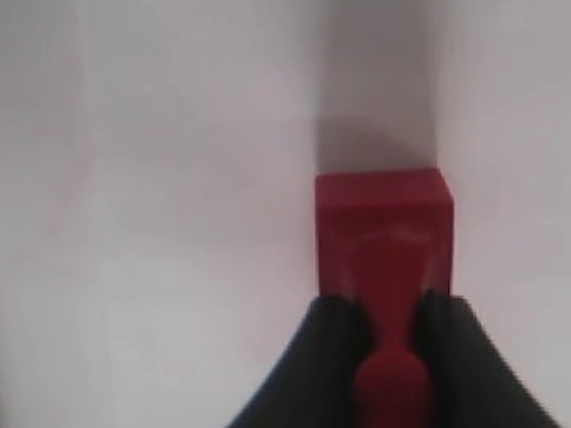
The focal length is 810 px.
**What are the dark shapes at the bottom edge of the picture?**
My gripper's fingers

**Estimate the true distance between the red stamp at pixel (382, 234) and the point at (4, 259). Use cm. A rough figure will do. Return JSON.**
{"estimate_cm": 6}

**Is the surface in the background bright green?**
No, the surface is a pale, whitish colour.

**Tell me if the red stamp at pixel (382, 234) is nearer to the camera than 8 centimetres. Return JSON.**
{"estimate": false}

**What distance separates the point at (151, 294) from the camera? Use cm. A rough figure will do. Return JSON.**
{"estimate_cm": 13}

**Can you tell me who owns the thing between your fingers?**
No, I can't tell who owns it from a photo.

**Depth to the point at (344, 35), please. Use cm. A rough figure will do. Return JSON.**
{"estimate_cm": 12}

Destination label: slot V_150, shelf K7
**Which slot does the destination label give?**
Slot V_150

